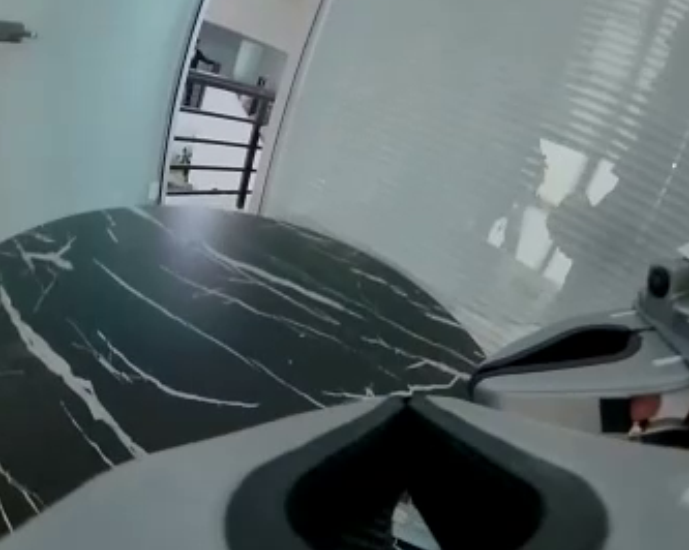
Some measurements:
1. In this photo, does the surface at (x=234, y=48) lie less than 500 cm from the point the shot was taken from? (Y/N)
Y
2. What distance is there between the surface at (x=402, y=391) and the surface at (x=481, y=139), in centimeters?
Around 50.7 cm, point to point.
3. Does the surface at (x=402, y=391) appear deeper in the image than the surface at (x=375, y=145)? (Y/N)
N
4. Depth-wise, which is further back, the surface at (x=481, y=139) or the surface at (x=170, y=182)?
The surface at (x=170, y=182), by depth.
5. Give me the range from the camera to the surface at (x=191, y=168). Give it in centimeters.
Close to 198.5 cm.
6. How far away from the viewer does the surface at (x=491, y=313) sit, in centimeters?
It's about 62.7 cm away.
